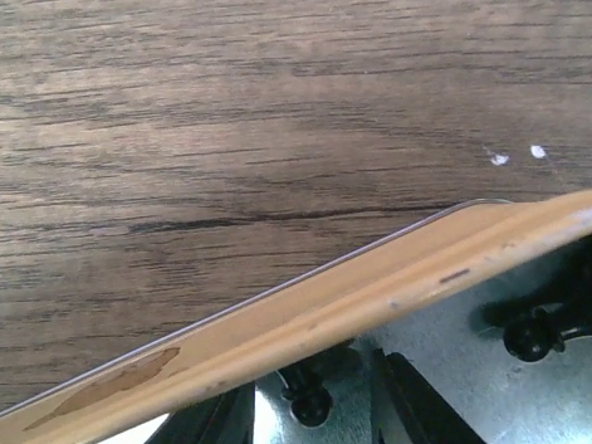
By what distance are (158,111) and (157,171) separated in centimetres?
1.4

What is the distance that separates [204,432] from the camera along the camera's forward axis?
2.60 inches

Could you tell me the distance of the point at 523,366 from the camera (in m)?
0.098

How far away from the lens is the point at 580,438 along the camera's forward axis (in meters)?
0.096

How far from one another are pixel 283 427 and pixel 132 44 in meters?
0.091

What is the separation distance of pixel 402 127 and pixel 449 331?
1.71 inches

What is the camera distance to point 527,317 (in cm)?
9.5

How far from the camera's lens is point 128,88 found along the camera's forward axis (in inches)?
4.40

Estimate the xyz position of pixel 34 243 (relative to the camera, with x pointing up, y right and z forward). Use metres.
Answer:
(-0.005, -0.061, 0.115)

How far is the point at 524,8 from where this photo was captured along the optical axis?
101 mm

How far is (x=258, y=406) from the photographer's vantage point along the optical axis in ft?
0.344

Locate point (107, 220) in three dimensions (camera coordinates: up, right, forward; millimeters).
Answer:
(0, -43, 113)

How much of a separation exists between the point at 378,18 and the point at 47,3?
0.078 m

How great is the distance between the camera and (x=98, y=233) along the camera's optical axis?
0.113 metres

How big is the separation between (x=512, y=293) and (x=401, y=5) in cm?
6.5

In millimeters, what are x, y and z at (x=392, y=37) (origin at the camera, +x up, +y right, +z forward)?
(40, 21, 104)

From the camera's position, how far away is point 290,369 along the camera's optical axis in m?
0.101

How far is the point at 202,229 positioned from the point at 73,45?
0.053 m
